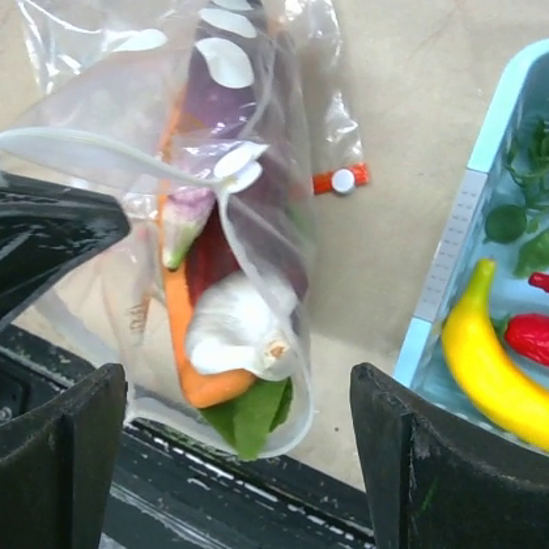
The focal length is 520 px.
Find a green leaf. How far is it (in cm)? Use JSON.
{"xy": [252, 412], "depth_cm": 24.1}
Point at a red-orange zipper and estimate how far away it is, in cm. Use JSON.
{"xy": [350, 179], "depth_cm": 35.4}
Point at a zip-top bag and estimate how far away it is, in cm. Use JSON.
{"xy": [246, 157], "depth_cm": 19.6}
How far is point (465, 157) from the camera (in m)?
0.33
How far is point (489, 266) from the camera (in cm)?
30.3
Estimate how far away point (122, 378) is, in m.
0.14
